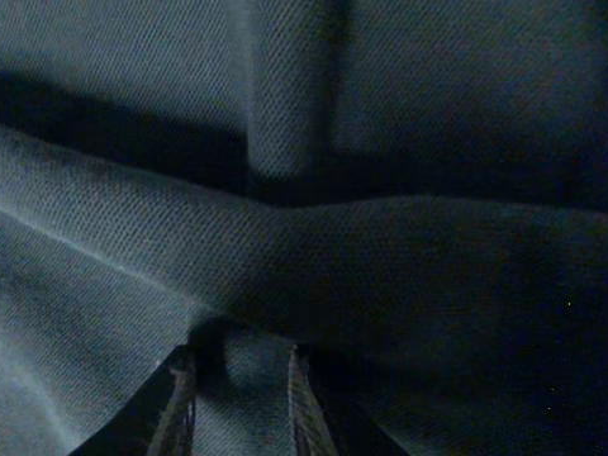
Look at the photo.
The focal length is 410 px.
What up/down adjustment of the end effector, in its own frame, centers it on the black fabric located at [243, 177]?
up by 43 mm
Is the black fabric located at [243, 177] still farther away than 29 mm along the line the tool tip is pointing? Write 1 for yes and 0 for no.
0
